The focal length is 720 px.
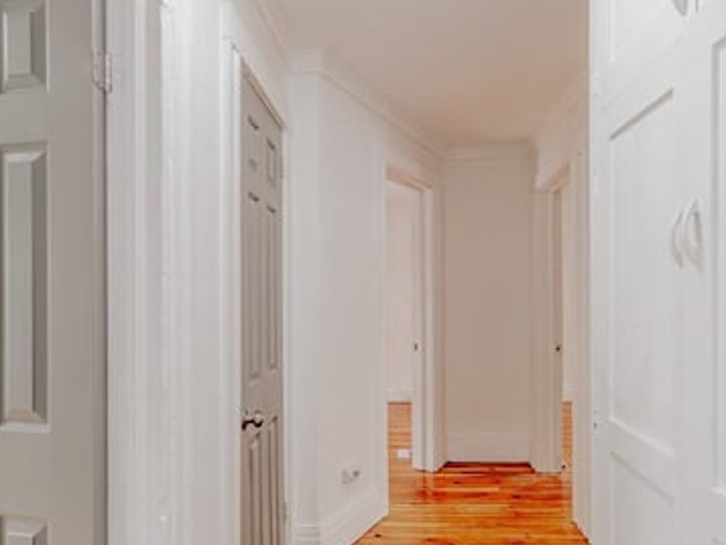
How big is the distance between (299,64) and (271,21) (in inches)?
18.9

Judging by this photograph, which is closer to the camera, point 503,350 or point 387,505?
point 387,505

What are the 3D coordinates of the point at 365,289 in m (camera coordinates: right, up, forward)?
(0.01, -0.10, 3.96)

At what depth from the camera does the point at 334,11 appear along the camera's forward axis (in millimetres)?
2910

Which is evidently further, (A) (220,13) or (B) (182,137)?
(A) (220,13)

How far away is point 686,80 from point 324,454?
259 centimetres

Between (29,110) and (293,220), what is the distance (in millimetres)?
1875

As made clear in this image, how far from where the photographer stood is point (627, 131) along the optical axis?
165 centimetres

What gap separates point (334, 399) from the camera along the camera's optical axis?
3558mm

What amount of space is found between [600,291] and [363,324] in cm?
218

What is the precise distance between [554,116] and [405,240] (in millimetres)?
3920

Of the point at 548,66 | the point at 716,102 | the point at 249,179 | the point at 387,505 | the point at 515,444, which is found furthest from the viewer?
the point at 515,444

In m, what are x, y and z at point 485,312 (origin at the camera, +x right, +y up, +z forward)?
(0.91, -0.30, 5.33)

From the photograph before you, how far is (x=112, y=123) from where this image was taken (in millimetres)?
1543

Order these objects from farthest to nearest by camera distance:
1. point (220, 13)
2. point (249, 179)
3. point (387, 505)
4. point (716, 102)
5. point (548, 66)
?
point (387, 505)
point (548, 66)
point (249, 179)
point (220, 13)
point (716, 102)

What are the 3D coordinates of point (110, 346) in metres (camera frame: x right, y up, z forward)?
(-0.53, -0.16, 1.53)

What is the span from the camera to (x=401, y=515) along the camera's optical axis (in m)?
4.15

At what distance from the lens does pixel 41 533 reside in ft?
4.96

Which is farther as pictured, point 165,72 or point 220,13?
point 220,13

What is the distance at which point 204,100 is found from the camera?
2024 millimetres

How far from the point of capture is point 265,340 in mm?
2824

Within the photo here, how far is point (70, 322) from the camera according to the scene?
1499 mm

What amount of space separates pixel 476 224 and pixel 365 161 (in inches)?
65.1
